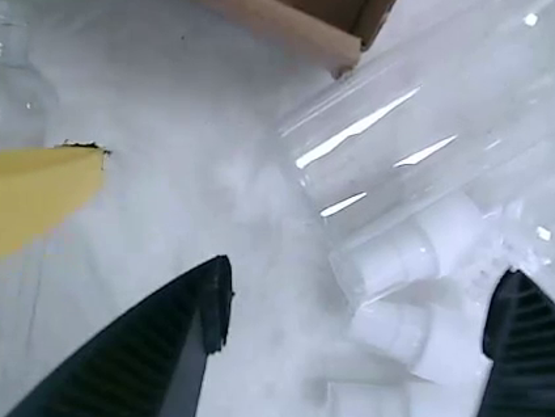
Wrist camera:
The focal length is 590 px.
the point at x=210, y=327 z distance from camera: 4.9 inches.
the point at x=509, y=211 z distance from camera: 7.2 inches.
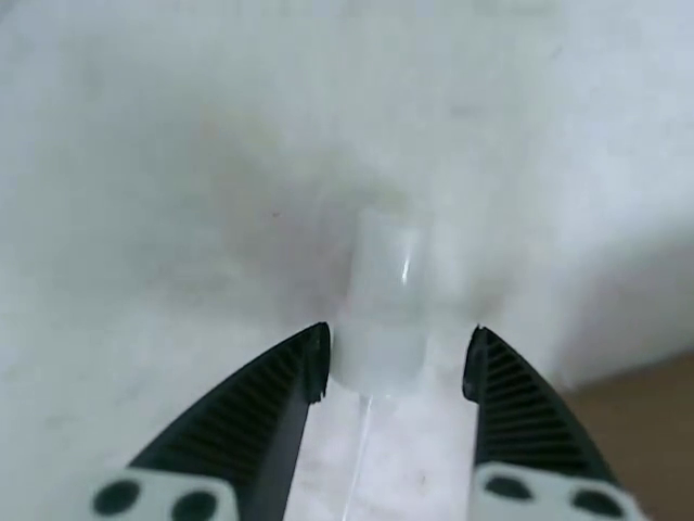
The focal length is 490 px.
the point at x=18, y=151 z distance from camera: 4.5 inches.
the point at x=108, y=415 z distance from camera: 5.4 inches.
